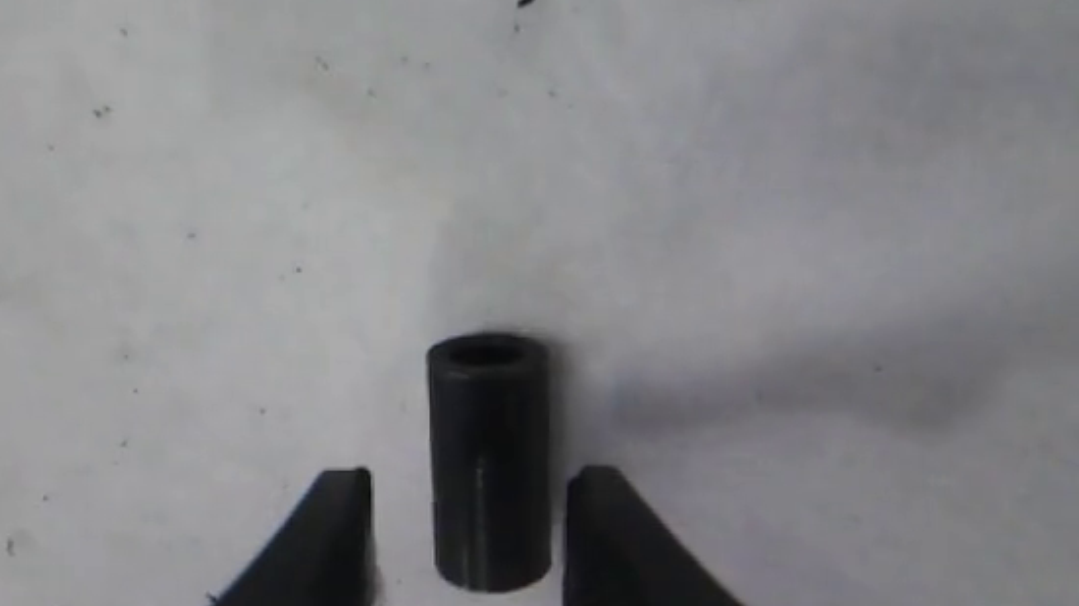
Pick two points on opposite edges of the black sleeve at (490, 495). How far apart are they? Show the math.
Actual span ≈ 3.7 cm
Opposite edges: (490, 334), (490, 593)
Apparent span = 593 - 334 = 259 px
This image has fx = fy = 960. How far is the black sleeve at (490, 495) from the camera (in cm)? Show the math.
Depth = focal length * actual span / apparent span = 960 * 3.7 / 259 = 13.7 cm
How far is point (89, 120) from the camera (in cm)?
15.5
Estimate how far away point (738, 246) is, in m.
0.132
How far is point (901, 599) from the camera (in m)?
0.138
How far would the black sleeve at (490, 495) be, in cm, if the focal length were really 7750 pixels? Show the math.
Depth = focal length * actual span / apparent span = 7750 * 3.7 / 259 = 110.7 cm
